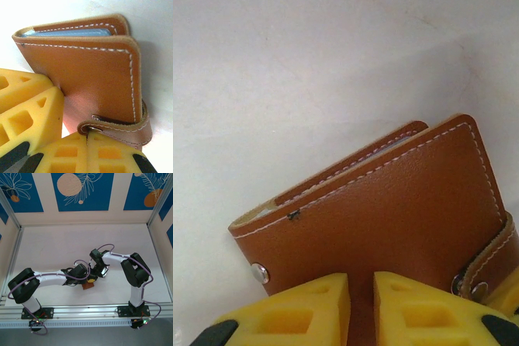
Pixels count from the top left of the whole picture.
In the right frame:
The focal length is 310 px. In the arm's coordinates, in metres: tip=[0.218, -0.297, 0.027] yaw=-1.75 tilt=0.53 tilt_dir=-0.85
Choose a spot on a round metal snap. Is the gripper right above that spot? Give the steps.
Round metal snap: at (261, 274)
Where the gripper would land: (359, 285)
Offset right in the image ≈ -0.029 m
Offset up in the image ≈ 0.007 m
Image right, in the arm's axes = (cos(yaw), sin(yaw)) = (cos(-1.75), sin(-1.75)) = (-0.178, -0.984)
Image up, in the arm's axes = (-sin(yaw), cos(yaw)) = (0.984, -0.178)
Move = offset right * image right + offset up * image up = -0.029 * (-0.178, -0.984) + 0.007 * (0.984, -0.178) = (0.012, 0.027) m
Goal = tip + move = (0.218, -0.297) + (0.012, 0.027) = (0.230, -0.270) m
Length of the move = sqrt(0.012^2 + 0.027^2) = 0.030 m
Lined up (within 0.02 m)? 0.030 >= 0.02, so no
